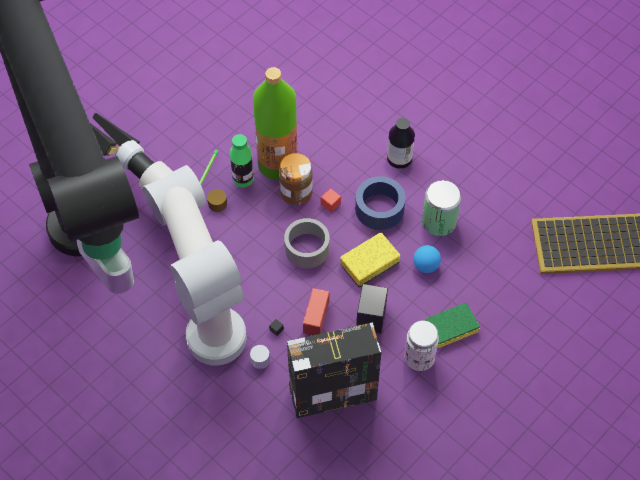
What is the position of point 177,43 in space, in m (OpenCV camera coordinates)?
(-0.333, -0.459, 2.865)

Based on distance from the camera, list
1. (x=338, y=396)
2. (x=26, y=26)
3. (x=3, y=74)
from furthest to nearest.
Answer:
(x=3, y=74) > (x=338, y=396) > (x=26, y=26)

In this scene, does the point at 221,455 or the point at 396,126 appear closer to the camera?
the point at 221,455

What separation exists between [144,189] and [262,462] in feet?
2.001

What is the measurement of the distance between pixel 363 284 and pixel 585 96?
2.440 ft

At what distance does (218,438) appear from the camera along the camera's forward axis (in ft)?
7.727

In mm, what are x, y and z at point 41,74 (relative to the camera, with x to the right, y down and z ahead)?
(-430, -256, 1894)

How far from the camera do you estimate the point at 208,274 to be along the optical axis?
220.2 cm

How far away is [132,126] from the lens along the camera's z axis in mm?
2741

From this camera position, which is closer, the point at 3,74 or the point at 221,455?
the point at 221,455

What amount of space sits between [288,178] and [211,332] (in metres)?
0.386

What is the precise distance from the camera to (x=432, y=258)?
98.50 inches

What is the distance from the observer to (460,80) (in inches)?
110.56

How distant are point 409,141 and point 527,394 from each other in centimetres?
59.2

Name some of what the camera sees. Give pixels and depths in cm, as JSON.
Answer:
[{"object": "bottle", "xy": [400, 144], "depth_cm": 260.5}, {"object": "jar", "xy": [295, 179], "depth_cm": 254.8}]

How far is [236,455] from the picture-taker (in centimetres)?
233.7

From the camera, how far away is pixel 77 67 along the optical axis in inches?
111.35

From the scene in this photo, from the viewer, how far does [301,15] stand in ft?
9.547
